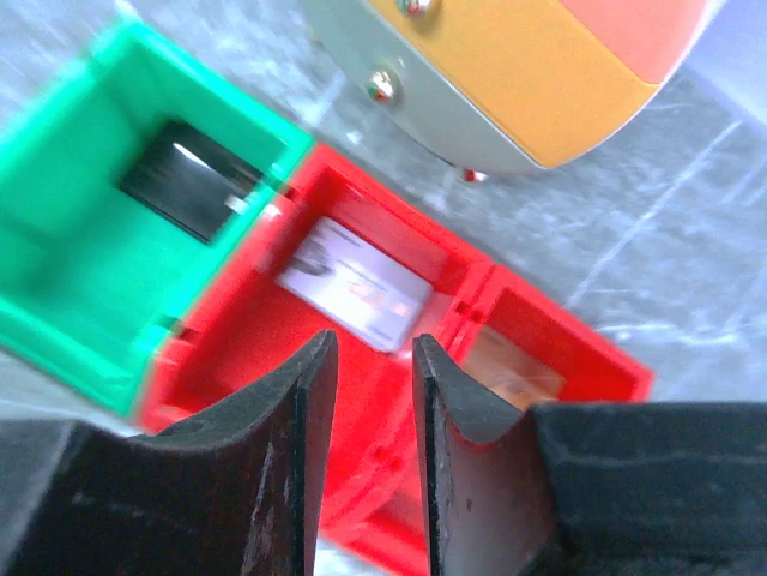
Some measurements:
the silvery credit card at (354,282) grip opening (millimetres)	57
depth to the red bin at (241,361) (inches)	11.8
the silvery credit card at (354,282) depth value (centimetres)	31.6
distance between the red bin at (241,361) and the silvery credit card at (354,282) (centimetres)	8.8
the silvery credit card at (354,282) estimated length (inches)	3.6
